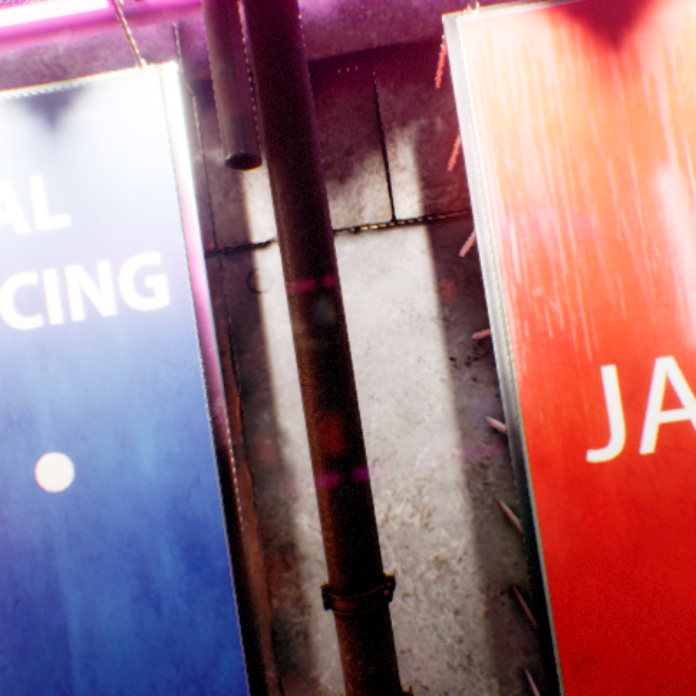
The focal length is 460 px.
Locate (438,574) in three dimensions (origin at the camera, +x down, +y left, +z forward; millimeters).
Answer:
(1504, -604, 2976)

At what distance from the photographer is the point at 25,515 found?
8.28 feet

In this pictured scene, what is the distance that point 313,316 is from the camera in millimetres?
1615

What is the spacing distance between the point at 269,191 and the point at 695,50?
8.14 feet

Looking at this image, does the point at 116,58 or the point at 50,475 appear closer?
the point at 50,475

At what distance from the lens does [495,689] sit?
2919 millimetres

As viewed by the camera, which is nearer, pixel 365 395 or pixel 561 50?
pixel 561 50

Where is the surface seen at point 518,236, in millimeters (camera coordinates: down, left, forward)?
(-575, -887, 2344)

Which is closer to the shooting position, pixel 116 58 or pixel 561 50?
pixel 561 50

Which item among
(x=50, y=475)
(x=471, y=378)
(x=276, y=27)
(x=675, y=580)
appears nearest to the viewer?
(x=276, y=27)

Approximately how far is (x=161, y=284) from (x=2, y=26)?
2.72 m

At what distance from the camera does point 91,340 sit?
252 cm

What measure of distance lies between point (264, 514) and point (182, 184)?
2101 mm

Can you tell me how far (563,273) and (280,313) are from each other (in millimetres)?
1754

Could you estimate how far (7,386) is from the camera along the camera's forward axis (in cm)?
255

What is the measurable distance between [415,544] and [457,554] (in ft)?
0.92

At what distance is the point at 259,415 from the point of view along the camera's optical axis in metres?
3.12

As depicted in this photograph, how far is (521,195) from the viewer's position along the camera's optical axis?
2348 millimetres

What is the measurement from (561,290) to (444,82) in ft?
5.51

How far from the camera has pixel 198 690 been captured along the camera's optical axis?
7.91 ft

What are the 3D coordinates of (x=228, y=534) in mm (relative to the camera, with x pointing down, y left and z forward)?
(993, 625, 2447)

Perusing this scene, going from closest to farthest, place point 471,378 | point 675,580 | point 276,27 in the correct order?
1. point 276,27
2. point 675,580
3. point 471,378

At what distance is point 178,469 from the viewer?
2459 mm
